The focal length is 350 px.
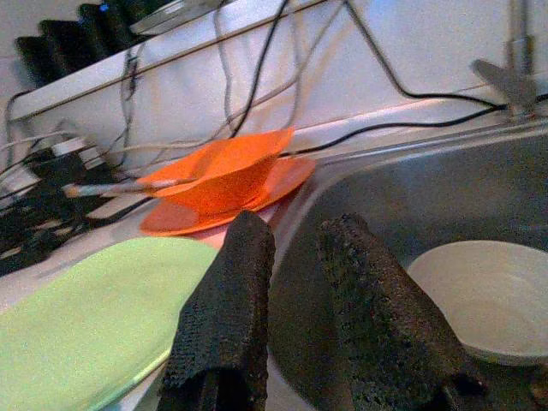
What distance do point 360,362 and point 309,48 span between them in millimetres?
470

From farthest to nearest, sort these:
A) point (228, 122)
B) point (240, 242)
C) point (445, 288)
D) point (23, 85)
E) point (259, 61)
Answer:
1. point (23, 85)
2. point (228, 122)
3. point (259, 61)
4. point (445, 288)
5. point (240, 242)

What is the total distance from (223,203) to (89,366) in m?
0.201

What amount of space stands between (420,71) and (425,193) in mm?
168

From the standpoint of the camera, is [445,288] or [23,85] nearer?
[445,288]

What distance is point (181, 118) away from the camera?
0.594 metres

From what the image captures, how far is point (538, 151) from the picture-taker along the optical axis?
36.7 cm

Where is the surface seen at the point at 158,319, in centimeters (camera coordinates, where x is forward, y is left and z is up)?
(24.6, 8.2, -8.5)

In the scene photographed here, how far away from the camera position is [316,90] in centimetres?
50.3

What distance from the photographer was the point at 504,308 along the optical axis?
1.115 feet

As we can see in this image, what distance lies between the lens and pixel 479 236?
1.378 feet

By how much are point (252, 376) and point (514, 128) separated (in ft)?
1.429

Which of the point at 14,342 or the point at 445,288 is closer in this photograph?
the point at 14,342

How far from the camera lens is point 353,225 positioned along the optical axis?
0.094 m

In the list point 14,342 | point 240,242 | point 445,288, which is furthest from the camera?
point 445,288

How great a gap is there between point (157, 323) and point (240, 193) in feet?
0.564

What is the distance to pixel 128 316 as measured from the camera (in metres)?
0.263

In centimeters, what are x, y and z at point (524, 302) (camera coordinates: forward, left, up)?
(33.7, -24.8, -10.0)

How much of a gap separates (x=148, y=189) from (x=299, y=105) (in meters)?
0.264

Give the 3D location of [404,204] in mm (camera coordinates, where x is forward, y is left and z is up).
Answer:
(425, -162, -3)

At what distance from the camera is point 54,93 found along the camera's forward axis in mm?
658

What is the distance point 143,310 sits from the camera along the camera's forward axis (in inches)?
10.45

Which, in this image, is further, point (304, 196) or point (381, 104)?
point (381, 104)
